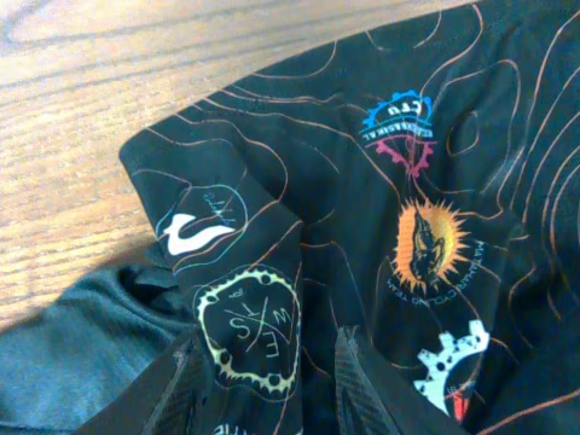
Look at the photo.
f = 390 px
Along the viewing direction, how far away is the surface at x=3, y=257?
about 17.9 centimetres
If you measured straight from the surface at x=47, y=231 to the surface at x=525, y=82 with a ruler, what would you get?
about 23.9 centimetres
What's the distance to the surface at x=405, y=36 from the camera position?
about 20.4 centimetres
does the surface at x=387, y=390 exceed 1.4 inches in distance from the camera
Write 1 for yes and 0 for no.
1
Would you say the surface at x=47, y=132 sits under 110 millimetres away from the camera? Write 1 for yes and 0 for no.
0
